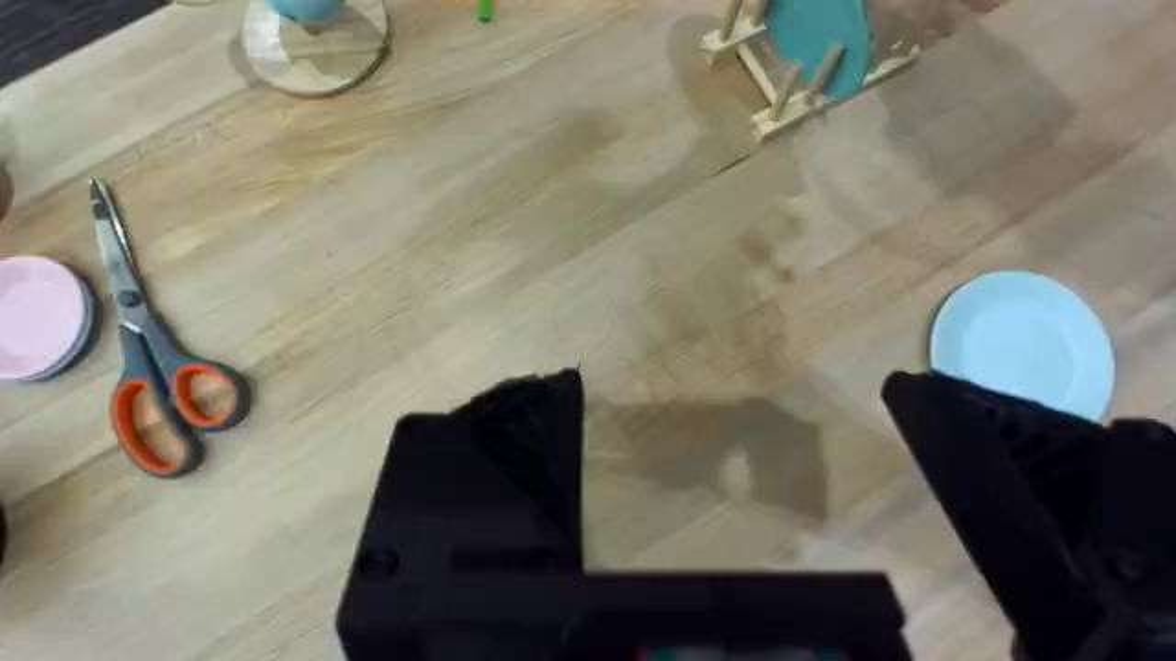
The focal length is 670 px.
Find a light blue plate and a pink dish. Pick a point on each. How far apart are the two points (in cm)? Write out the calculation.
Light blue plate: pixel (1018, 333), depth ≈ 43.0 cm
Pink dish: pixel (43, 294), depth ≈ 42.8 cm
Difference across the image ≈ 62.6 cm
Depth difference = 43.0 - 42.8 = 0.2 cm
Straight-line distance = sqrt(difference across the image^2 + depth difference^2) = sqrt(62.6^2 + 0.2^2) = 62.6 cm
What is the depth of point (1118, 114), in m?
0.47
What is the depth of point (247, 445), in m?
0.42
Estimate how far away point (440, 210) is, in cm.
45.2
